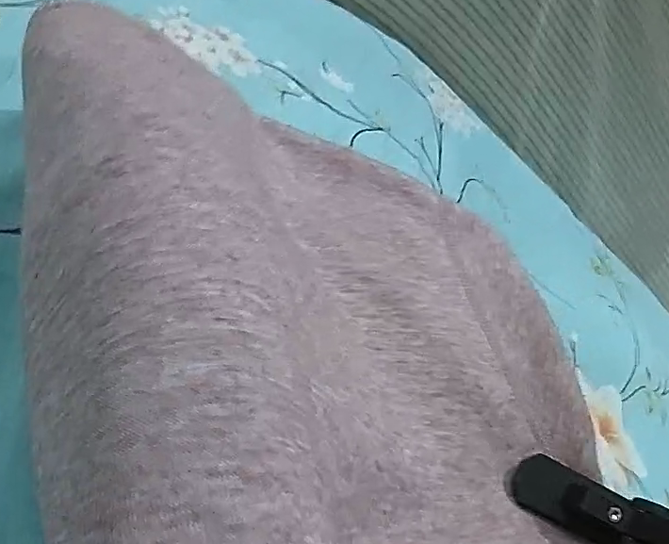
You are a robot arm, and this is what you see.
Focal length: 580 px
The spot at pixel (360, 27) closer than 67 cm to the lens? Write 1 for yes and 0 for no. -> 1
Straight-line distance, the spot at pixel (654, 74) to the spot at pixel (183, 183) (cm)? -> 59.5 cm.
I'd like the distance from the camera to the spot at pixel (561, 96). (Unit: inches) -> 21.0 in.
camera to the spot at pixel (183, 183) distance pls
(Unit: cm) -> 12.6 cm.
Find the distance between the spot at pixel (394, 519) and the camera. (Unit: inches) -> 6.4 in.
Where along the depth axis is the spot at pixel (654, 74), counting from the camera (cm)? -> 53.3 cm.
